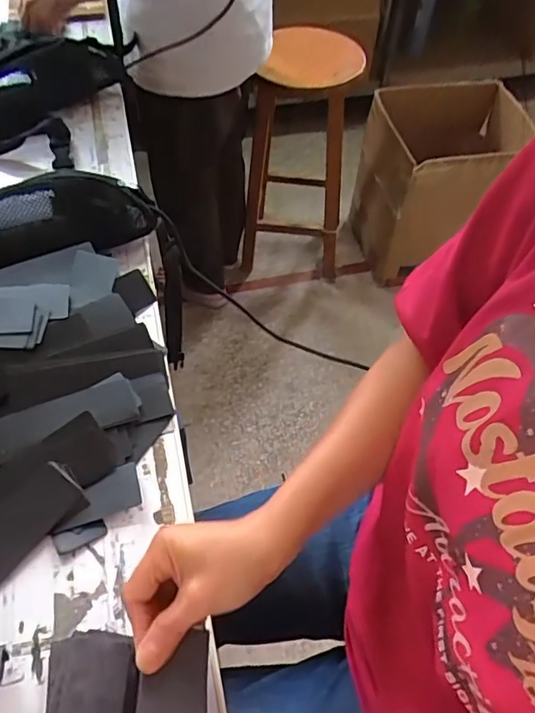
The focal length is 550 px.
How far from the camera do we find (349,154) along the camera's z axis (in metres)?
2.076

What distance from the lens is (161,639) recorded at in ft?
1.224

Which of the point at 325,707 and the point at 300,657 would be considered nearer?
the point at 325,707

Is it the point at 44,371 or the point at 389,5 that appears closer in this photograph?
the point at 44,371

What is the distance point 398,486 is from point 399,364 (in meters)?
0.097

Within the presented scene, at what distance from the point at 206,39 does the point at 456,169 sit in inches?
28.95

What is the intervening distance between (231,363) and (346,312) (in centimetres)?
36.5

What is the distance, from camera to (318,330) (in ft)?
5.132

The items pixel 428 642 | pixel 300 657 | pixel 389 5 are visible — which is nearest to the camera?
pixel 428 642

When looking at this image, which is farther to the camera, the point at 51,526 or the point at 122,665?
the point at 51,526

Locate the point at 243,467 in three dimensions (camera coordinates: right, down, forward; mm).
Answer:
(-59, 278, 1377)

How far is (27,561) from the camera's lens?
1.596ft

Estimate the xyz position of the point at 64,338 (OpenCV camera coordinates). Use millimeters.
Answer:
(-211, -19, 573)

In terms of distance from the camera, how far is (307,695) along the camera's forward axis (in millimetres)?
517

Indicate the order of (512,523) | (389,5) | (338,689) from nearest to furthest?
(512,523) → (338,689) → (389,5)

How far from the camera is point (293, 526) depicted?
1.309ft

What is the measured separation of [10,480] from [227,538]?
0.810 feet

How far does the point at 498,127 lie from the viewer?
1711 millimetres

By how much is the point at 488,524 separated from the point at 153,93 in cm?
100.0

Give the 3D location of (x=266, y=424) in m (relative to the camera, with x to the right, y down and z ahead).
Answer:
(-0.003, 0.179, 1.450)

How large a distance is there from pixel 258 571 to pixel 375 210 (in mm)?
1424

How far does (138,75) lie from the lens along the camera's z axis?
3.210ft

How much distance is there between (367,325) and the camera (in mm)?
1599
